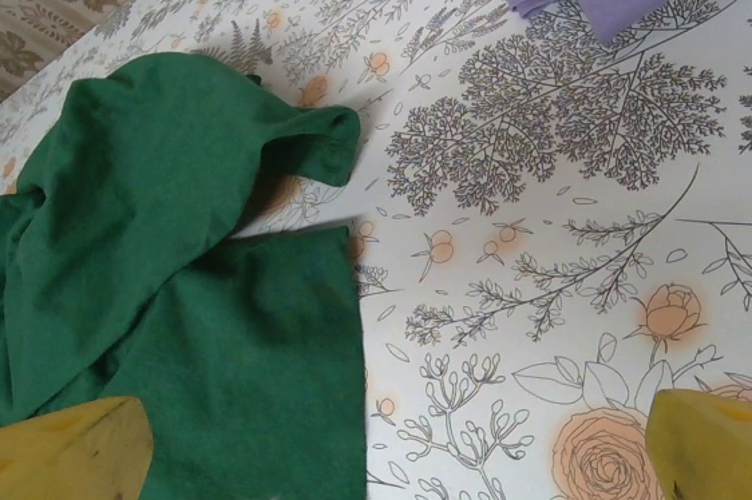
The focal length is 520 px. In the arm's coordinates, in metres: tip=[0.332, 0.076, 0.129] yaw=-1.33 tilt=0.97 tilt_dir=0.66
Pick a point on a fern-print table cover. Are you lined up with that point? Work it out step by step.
Fern-print table cover: at (580, 215)
Going straight down, the gripper lands at: (565, 429)
Gap right in the image ~ 0.017 m
Gap up in the image ~ 0.077 m
Image right, in the arm's axes = (cos(yaw), sin(yaw)) = (cos(-1.33), sin(-1.33)) = (0.238, -0.971)
Image up, in the arm's axes = (-sin(yaw), cos(yaw)) = (0.971, 0.238)
Move = gap right * image right + gap up * image up = 0.017 * (0.238, -0.971) + 0.077 * (0.971, 0.238) = (0.079, 0.002) m
Target = tip + move = (0.332, 0.076) + (0.079, 0.002) = (0.411, 0.078) m
Length of the move = sqrt(0.079**2 + 0.002**2) = 0.079 m
Lined up (within 0.02 m)? 0.079 >= 0.02, so no
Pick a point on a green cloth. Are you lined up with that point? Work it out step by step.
Green cloth: at (113, 292)
Going straight down, the gripper lands at: (565, 429)
Gap right in the image ~ -0.214 m
Gap up in the image ~ 0.072 m
Image right, in the arm's axes = (cos(yaw), sin(yaw)) = (cos(-1.33), sin(-1.33)) = (0.238, -0.971)
Image up, in the arm's axes = (-sin(yaw), cos(yaw)) = (0.971, 0.238)
Move = gap right * image right + gap up * image up = -0.214 * (0.238, -0.971) + 0.072 * (0.971, 0.238) = (0.019, 0.225) m
Target = tip + move = (0.332, 0.076) + (0.019, 0.225) = (0.351, 0.301) m
Length of the move = sqrt(0.019**2 + 0.225**2) = 0.226 m
Lined up (within 0.02 m)? 0.226 >= 0.02, so no
